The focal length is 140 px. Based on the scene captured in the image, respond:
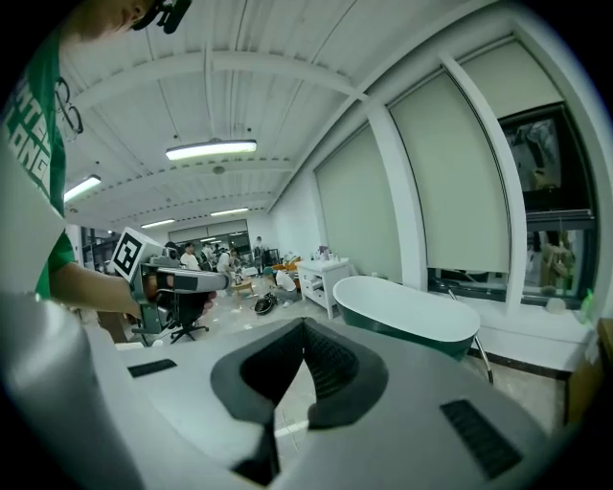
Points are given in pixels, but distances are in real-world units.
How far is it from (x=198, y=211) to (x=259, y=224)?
215.1 centimetres

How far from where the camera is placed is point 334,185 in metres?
2.32

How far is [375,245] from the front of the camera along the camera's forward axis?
1795 mm

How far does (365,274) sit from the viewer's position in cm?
203.8

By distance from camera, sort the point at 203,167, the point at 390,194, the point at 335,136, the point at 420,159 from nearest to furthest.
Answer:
1. the point at 420,159
2. the point at 390,194
3. the point at 335,136
4. the point at 203,167

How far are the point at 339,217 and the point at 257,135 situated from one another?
6.123 feet

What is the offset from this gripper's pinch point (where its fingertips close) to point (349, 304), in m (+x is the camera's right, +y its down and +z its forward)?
(0.457, 0.536, 1.275)

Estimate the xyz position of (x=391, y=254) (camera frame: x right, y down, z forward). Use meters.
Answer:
(1.048, 0.083, 1.602)

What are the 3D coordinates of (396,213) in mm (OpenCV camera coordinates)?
(924, -340, 1305)

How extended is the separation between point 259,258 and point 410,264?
4.55 metres

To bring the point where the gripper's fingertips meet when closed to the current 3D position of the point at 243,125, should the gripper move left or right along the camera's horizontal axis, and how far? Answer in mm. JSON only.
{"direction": "left", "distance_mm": 833}

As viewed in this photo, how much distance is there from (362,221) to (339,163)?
1038 millimetres

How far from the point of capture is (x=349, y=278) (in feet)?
5.23

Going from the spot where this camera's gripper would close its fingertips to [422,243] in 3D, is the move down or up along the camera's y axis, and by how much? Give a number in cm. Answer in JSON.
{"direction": "up", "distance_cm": 8.9}

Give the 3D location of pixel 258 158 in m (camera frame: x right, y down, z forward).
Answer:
(-0.902, -1.710, 2.441)

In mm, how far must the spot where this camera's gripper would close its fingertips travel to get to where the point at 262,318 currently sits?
2600

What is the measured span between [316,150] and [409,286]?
2.49m

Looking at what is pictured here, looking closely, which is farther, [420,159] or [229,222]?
[229,222]

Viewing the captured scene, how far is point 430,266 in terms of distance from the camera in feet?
3.87

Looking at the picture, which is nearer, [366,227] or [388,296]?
[388,296]

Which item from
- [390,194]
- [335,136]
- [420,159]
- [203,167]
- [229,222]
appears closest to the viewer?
[420,159]

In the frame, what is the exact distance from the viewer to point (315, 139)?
192.0 centimetres

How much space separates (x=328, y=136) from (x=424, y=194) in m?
1.66

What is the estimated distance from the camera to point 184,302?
0.18 meters

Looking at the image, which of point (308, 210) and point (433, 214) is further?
point (308, 210)

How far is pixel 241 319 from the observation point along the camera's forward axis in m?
2.32

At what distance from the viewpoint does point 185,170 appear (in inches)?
77.61
